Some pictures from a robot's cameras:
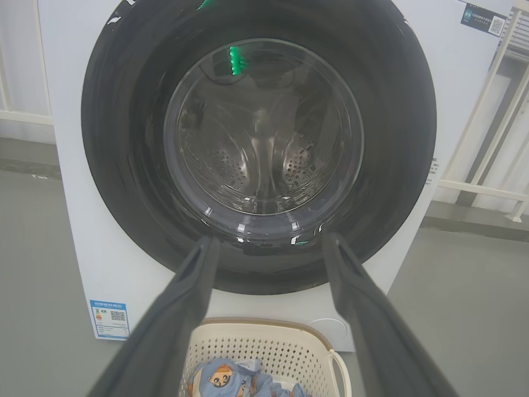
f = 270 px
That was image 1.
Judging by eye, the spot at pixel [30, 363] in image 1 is 51.6 cm from the camera.
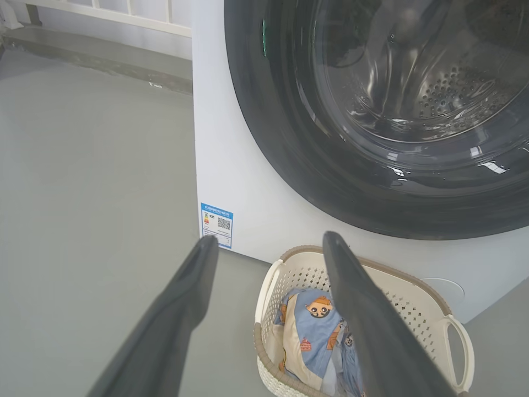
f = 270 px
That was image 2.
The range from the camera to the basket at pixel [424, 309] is 43.8 cm.
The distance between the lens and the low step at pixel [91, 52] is 132.9 cm.
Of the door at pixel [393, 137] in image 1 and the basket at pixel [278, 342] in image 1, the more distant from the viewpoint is the basket.
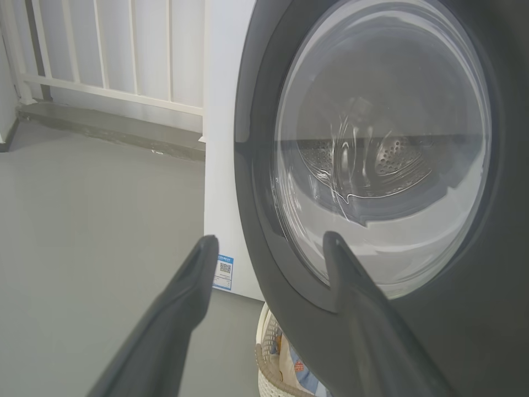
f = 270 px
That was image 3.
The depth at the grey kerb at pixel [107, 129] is 149.1 cm.
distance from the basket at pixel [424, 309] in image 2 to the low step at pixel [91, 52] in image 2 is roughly 166.2 cm
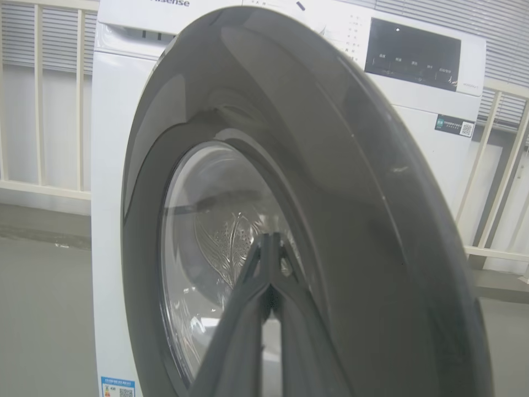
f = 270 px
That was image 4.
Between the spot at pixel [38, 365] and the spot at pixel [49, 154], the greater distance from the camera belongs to the spot at pixel [49, 154].
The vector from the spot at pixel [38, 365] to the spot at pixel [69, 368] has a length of 7.4 cm.
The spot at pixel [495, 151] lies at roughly 130.7 cm from the camera.
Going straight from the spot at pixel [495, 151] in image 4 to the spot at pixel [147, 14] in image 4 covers 162.4 cm.
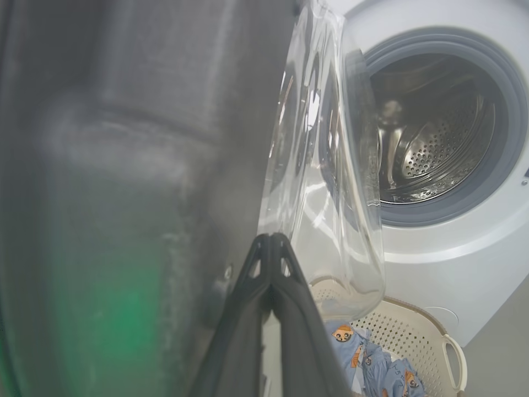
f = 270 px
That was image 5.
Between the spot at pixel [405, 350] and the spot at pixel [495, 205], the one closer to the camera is the spot at pixel [495, 205].
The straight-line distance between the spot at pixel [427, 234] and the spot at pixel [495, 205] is 12.7 cm.
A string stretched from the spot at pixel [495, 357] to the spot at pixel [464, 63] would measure 69.6 cm.
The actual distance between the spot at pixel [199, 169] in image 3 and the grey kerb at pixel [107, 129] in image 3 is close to 57.6 cm.
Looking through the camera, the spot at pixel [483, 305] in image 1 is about 86.3 cm away.
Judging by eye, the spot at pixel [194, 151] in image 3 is 144.1 cm from the camera.
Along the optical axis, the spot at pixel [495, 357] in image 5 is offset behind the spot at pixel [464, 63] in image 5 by 21.2 cm.
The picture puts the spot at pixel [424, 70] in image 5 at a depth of 42.0 cm.
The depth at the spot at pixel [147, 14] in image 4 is 40.0 cm.
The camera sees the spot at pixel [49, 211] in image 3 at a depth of 92.0 cm.
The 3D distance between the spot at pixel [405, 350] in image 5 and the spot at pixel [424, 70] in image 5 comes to 57.1 cm.
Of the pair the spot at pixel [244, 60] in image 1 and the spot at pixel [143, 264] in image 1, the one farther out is the spot at pixel [143, 264] in image 1.
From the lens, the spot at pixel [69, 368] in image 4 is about 66.9 cm away.
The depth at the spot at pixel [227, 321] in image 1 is 52.4 cm.
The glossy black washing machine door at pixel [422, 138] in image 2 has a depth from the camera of 38.2 cm.
